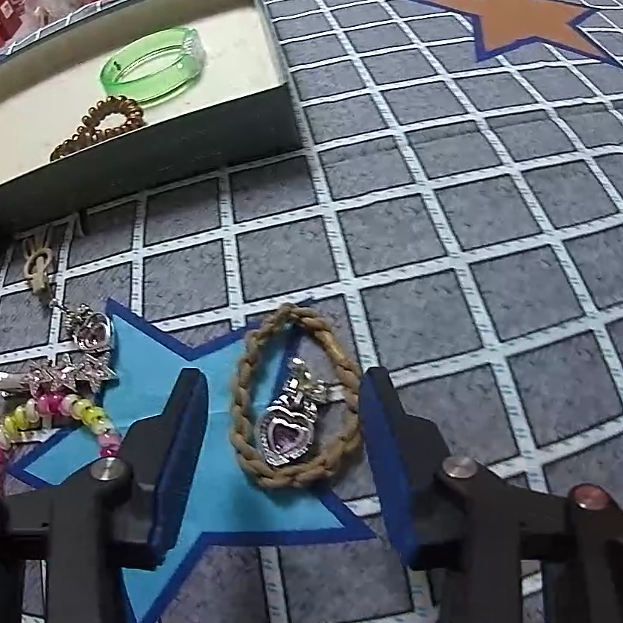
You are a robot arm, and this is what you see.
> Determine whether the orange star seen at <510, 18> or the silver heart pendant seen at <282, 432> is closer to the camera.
Of the silver heart pendant seen at <282, 432> and the orange star seen at <510, 18>, the one nearer the lens is the silver heart pendant.
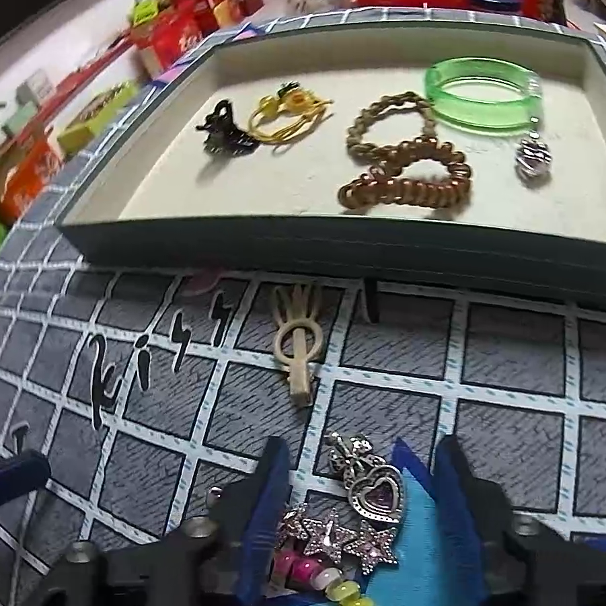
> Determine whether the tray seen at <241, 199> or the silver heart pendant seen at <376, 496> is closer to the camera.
Of the silver heart pendant seen at <376, 496> and the tray seen at <241, 199>, the one nearer the lens is the silver heart pendant.
